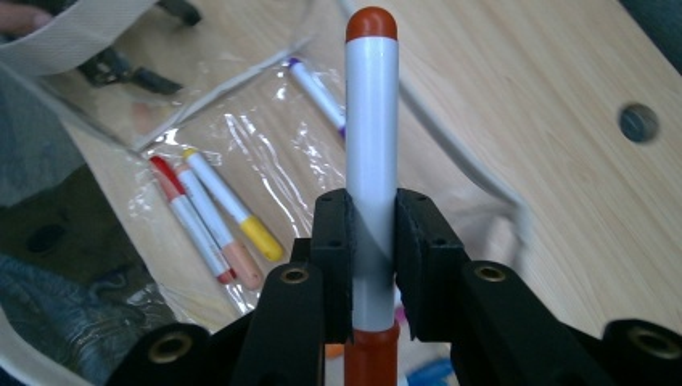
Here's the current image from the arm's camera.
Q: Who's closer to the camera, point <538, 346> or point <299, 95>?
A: point <538, 346>
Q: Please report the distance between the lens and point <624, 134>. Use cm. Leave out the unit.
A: 38.6
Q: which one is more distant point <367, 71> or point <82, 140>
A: point <82, 140>
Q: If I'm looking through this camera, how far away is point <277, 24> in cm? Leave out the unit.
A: 37.6
